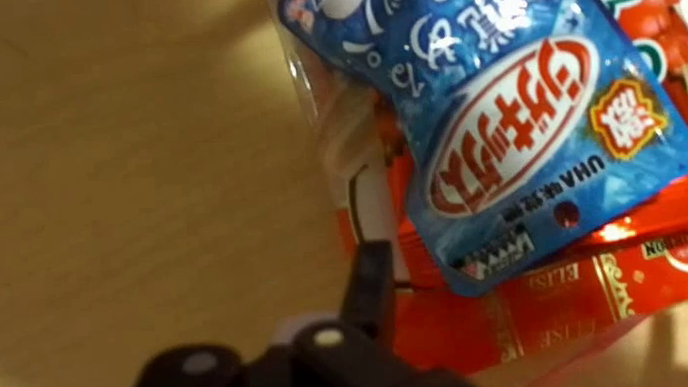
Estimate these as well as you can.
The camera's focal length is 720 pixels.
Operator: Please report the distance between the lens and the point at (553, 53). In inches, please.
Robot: 8.1 in
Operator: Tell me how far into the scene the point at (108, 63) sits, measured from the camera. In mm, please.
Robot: 296 mm
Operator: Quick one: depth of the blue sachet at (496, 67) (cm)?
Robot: 21.0 cm
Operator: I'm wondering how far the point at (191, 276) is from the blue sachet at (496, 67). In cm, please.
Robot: 14.5 cm
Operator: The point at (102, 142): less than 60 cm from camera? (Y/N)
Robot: Y
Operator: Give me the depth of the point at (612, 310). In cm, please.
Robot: 23.3 cm
